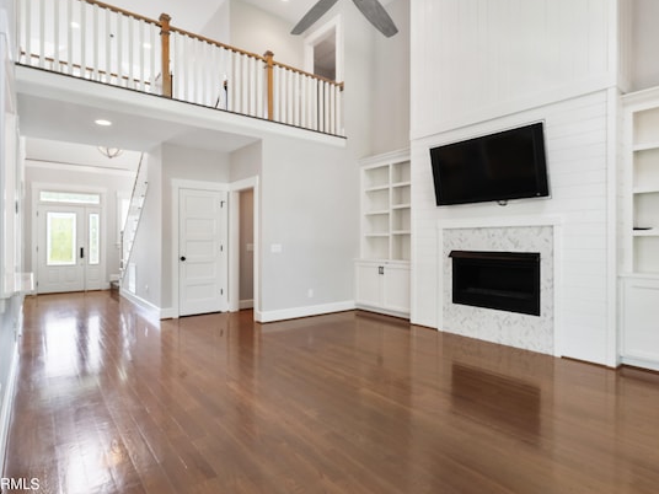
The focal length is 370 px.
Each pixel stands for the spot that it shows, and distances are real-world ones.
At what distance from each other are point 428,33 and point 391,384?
4.67 meters

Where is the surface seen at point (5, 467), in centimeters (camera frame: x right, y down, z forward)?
(-176, 119, 199)

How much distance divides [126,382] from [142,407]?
602 millimetres

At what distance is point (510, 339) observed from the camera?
4368mm

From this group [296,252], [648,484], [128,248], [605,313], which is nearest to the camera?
[648,484]

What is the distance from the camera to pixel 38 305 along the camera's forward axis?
23.1ft

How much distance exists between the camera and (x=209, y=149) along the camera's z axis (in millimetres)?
6182

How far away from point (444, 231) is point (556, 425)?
9.53 ft

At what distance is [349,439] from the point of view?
2.29 m

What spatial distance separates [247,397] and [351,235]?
397cm

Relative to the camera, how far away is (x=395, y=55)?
21.6ft

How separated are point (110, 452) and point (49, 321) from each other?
462 centimetres

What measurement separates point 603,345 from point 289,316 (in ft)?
12.8

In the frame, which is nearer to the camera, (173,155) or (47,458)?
(47,458)

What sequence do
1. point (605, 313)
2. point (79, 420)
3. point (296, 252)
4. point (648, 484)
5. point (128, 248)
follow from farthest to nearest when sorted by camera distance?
point (128, 248) > point (296, 252) > point (605, 313) > point (79, 420) > point (648, 484)

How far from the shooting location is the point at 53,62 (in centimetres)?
403

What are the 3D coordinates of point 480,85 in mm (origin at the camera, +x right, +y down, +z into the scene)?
(1869, -2012, 4621)

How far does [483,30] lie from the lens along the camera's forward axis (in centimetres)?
454

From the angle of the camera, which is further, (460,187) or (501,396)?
(460,187)

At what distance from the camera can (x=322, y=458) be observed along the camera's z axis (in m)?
2.09

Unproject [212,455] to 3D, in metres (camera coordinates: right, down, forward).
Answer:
(-0.68, 1.19, 2.12)

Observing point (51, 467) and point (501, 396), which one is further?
point (501, 396)

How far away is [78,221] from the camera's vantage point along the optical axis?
8997 mm
